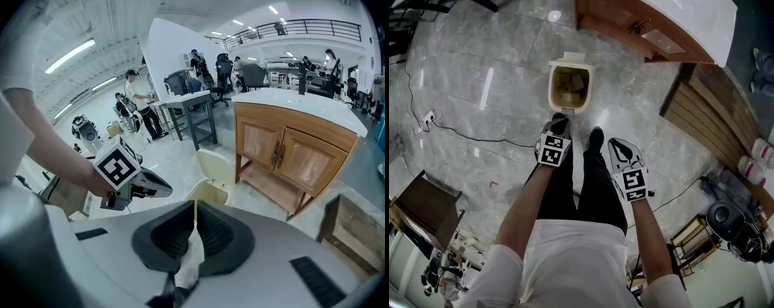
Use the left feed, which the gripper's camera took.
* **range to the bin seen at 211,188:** 23 in
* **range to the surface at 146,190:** 8 in
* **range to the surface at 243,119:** 19 in
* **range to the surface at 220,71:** 63 in
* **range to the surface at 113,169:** 5 in
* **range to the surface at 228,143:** 51 in
